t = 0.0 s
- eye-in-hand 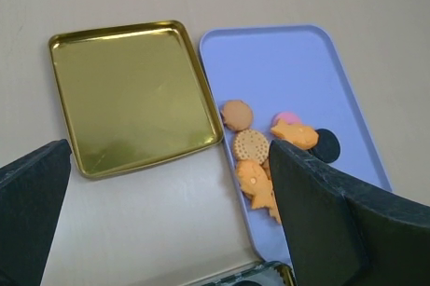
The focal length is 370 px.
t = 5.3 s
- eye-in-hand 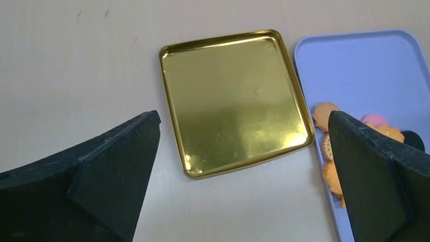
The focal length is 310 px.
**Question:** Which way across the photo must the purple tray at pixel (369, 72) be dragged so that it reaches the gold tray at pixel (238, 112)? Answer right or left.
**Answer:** Left.

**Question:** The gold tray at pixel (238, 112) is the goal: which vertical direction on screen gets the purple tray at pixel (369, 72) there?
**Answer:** Down.

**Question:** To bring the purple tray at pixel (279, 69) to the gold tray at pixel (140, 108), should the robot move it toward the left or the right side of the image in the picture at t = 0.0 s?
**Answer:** Left.

